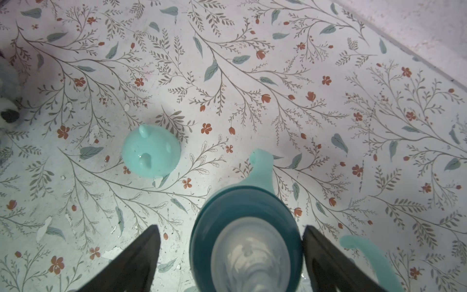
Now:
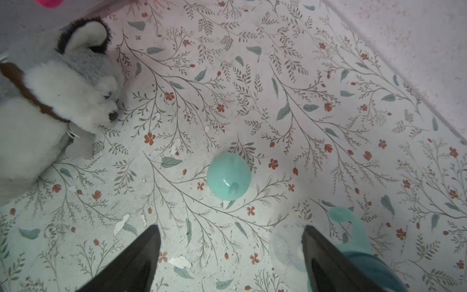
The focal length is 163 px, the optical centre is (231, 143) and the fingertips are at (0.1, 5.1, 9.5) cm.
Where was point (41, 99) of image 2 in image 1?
out of view
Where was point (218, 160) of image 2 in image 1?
[131, 136]
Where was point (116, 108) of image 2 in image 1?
[13, 106]
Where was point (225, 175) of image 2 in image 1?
[134, 150]
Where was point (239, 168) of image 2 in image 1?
[148, 137]
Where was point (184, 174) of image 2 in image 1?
[107, 161]
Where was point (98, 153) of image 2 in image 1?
[7, 161]
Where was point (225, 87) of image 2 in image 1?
[141, 59]
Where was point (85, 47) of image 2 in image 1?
out of view
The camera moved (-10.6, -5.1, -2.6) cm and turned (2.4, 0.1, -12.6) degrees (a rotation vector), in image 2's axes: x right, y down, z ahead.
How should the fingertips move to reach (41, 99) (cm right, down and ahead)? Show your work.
In image 1: out of view, so can't triangulate
Depth ≈ 18.5 cm
Right of the camera ≈ -21.6 cm
Down from the camera ≈ -4.6 cm
Offset = (right, down, depth) − fingertips = (-21.6, -4.6, 18.5) − (0.1, 5.1, 9.5) = (-21.7, -9.7, 9.0) cm
Between the fingers? no
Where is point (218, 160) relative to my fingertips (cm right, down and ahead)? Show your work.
In image 1: (131, 136)
Lens distortion: small
Corrected for the turn = (131, 136) rotated by (-2.4, -0.1, 12.6) degrees = (134, 121)
Shift in x = 134 − 218 = -84 px
Pixels from centre = 134 − 231 = -97 px
Depth = (focal length × move right − pixels from centre × move ahead) ÷ shift = (163 × (-10.6) − (-97) × (-2.6)) ÷ (-84) = (-1727.8 − 252.2) ÷ (-84) = -1980 ÷ (-84) = 23.6 cm
Right of the camera ≈ -1.8 cm
Down from the camera ≈ 2.3 cm
Offset = (right, down, depth) − fingertips = (-1.8, 2.3, 23.6) − (0.1, 5.1, 9.5) = (-1.9, -2.8, 14.1) cm
Between the fingers? no
